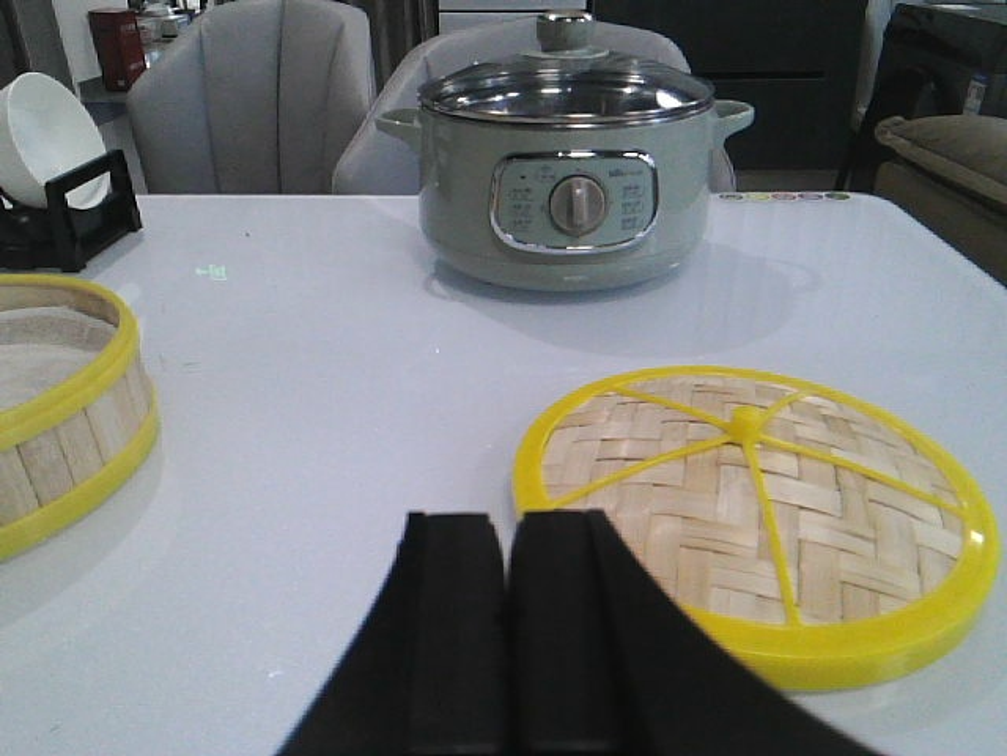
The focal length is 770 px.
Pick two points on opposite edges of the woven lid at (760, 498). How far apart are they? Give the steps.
Actual size ≈ 21.4 cm
Edges: (593, 384), (961, 635)
Apparent size = √((961 − 593)² + (635 − 384)²) = 445 px
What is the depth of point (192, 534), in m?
0.375
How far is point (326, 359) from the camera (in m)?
0.531
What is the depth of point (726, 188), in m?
0.897
